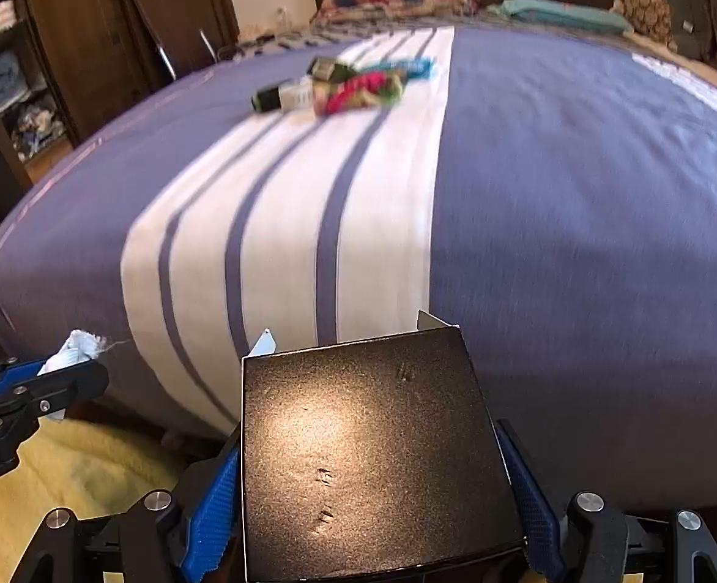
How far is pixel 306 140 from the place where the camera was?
0.253m

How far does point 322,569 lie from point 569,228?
0.158 meters

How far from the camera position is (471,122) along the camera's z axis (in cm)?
22.8

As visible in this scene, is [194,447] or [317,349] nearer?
[317,349]

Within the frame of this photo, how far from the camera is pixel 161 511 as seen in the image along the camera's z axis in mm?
63

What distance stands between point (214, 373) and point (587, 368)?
204 millimetres

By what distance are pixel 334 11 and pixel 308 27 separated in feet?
0.535

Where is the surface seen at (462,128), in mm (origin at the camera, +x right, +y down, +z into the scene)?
(65, -107, 221)

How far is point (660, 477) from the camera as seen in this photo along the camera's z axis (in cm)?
13.7

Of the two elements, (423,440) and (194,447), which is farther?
(194,447)

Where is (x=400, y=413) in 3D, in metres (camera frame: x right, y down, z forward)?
(0.011, 0.032, 0.096)

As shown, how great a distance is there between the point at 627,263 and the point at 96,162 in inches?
23.94

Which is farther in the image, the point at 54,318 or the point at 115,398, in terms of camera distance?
the point at 115,398

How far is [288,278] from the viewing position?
0.178m

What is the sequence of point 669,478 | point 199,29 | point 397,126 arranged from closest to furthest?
1. point 669,478
2. point 397,126
3. point 199,29

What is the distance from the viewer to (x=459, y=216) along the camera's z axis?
16.2 cm

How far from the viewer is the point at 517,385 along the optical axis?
14.8 cm

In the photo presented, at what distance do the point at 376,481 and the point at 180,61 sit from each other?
1933mm

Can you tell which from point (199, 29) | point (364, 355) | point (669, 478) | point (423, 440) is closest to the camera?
point (423, 440)

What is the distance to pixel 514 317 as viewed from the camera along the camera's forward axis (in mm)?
146

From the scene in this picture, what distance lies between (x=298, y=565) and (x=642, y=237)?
0.183 meters

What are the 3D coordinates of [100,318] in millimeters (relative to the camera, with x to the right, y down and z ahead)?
(-194, 15, 236)

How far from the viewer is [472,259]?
0.154 m
